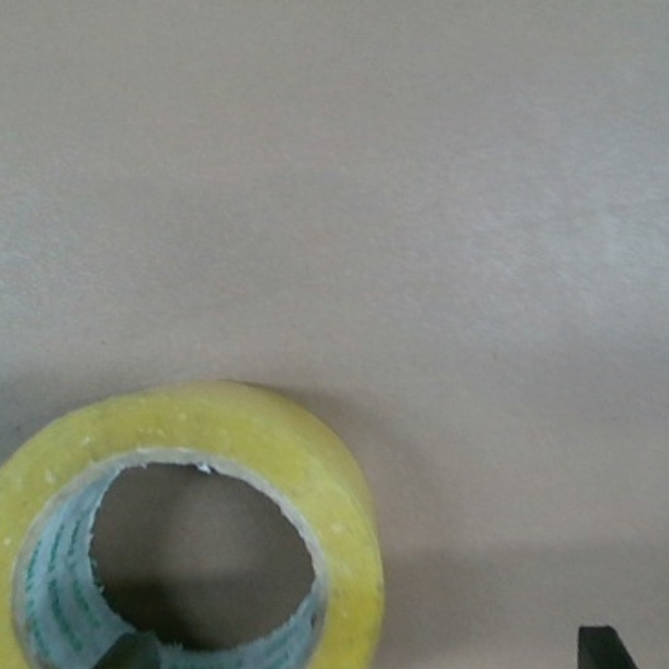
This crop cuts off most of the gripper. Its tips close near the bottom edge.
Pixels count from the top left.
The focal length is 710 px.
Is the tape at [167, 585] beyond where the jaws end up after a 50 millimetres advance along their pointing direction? yes
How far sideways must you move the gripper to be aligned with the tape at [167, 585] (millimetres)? Around 70 millimetres left.
